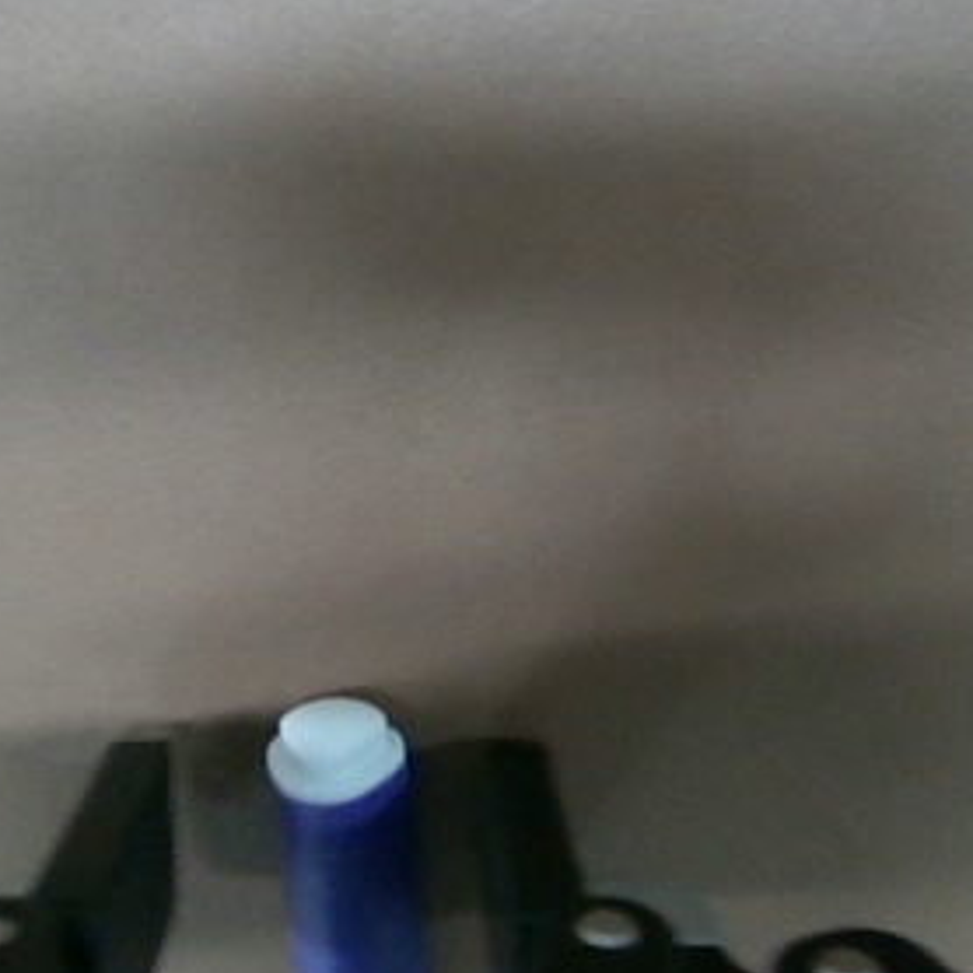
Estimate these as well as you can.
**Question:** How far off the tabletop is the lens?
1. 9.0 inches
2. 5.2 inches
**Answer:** 2

